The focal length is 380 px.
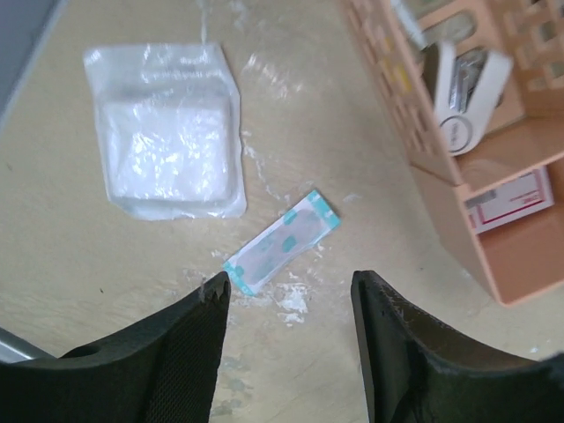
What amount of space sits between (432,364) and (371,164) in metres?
0.199

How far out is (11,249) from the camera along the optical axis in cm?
28.8

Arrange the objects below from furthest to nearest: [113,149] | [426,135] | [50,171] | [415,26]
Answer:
1. [50,171]
2. [113,149]
3. [415,26]
4. [426,135]

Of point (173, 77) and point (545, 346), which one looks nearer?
point (173, 77)

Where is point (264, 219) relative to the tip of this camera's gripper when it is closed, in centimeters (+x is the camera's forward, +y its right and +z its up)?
(11.9, -1.8, 2.1)

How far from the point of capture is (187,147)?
242 mm

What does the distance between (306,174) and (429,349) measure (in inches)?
7.56

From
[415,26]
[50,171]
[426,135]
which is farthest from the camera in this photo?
[50,171]

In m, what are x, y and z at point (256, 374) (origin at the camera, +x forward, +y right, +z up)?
(0.300, -0.019, -0.128)

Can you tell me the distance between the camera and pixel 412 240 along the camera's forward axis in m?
0.262

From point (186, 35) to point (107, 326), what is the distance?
217 millimetres

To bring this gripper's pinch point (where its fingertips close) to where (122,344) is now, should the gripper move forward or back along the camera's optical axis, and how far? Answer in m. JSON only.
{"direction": "back", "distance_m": 0.066}

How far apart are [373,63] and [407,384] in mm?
187

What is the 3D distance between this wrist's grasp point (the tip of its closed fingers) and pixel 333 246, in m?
0.124

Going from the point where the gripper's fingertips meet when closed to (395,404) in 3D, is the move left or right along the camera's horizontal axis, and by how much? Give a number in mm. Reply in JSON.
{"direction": "right", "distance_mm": 22}

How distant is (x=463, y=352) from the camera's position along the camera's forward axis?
68 mm

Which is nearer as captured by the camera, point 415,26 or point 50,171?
point 415,26

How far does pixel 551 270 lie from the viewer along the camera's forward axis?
181 millimetres

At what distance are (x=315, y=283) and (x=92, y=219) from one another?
6.45 inches

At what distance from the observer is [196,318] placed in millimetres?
106

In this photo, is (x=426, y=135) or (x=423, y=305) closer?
(x=426, y=135)

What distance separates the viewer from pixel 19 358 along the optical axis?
30.8 centimetres

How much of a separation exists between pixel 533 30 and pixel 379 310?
17.9cm

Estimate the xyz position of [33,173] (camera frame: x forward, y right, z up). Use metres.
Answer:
(0.271, -0.167, 0.026)

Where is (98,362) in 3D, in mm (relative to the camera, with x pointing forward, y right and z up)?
(67, -31, -26)

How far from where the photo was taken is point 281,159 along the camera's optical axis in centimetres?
25.5

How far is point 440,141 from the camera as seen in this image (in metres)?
0.160
